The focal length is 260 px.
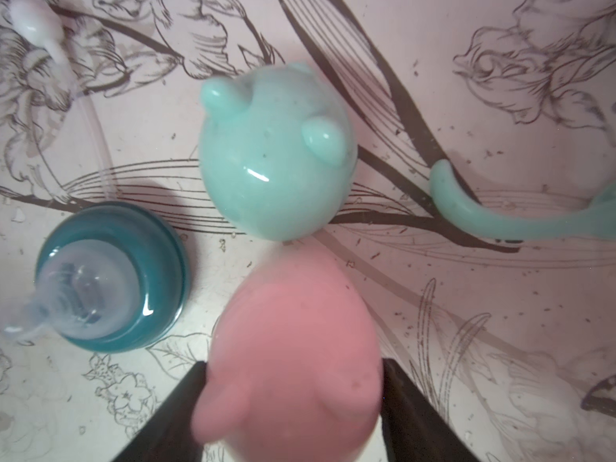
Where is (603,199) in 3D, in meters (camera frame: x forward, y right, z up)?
(0.135, 0.141, 0.014)

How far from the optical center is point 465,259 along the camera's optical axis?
0.446ft

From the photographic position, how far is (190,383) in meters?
0.081

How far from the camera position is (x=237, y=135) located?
8.3cm

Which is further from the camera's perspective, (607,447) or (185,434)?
(607,447)

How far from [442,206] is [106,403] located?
0.193 meters

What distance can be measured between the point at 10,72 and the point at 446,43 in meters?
0.226

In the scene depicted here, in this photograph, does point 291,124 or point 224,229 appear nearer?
point 291,124

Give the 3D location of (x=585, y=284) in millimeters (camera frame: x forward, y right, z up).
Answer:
(137, 134, -24)

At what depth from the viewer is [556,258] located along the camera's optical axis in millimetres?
136

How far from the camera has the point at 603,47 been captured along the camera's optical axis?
134 mm

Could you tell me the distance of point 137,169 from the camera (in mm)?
133

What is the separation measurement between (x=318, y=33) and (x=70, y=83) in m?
0.131

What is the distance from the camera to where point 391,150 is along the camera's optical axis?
5.27 inches

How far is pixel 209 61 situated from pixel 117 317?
0.121 meters

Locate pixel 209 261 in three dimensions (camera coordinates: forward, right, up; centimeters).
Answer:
(13.5, -5.1, -1.4)

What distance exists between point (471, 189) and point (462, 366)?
82mm

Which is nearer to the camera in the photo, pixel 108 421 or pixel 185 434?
pixel 185 434

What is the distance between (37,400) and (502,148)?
270 millimetres

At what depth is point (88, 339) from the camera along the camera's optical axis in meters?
0.110

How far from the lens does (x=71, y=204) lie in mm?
133
